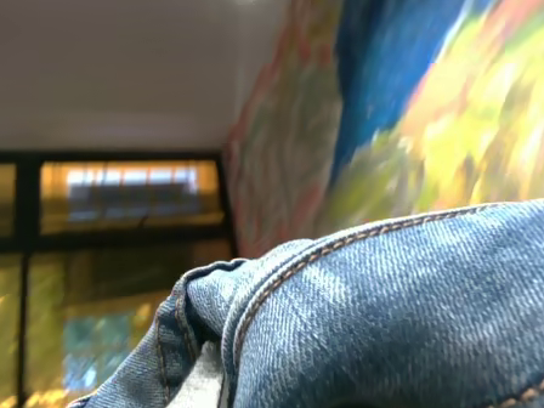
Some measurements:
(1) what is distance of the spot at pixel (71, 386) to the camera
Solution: 1.783 m.
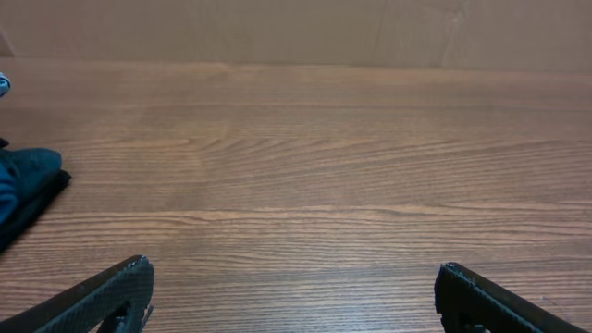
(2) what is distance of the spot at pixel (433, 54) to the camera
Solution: 0.613 m.
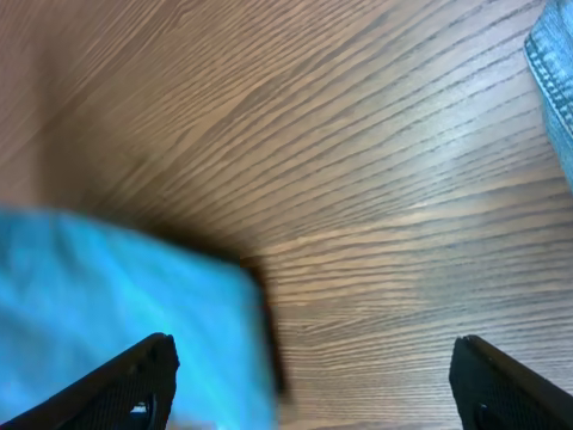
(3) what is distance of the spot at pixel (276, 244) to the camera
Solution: 0.323 m.
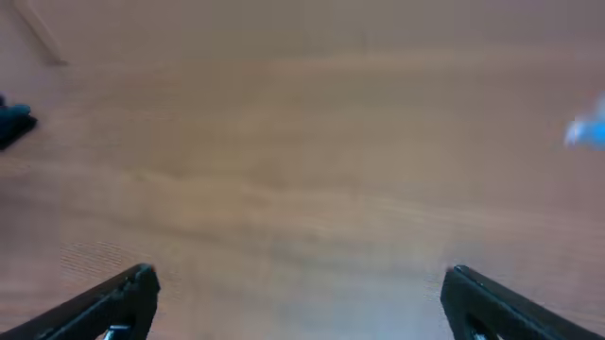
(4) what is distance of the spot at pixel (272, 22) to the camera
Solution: 0.610 m.
